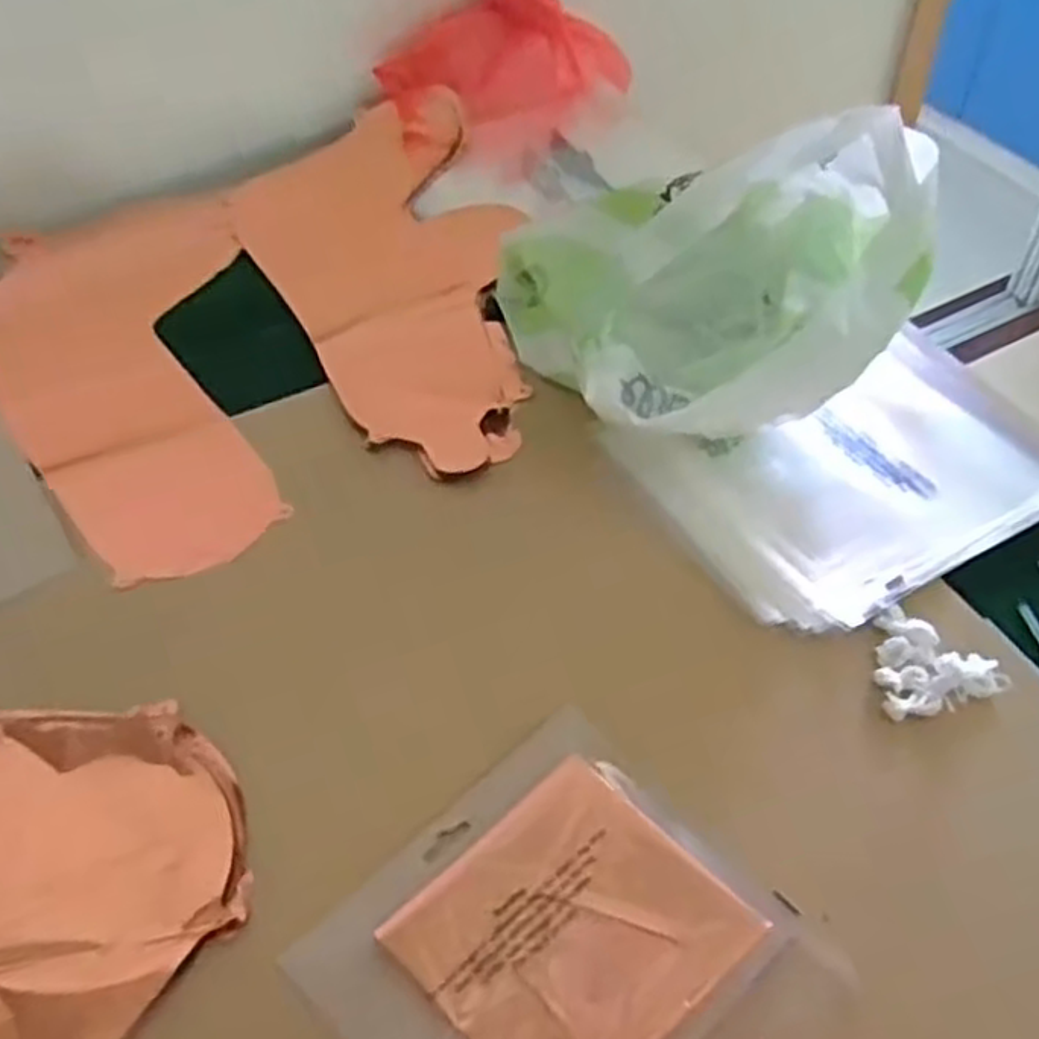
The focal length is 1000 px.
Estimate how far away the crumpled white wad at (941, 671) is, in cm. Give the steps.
Opposite edges: (872, 677), (1007, 677)
Physical size ≈ 7.6 cm
Size in the image = 1007 - 872 = 135 px
Depth = focal length * physical size / size in the image = 1000 * 7.6 / 135 = 56.3 cm
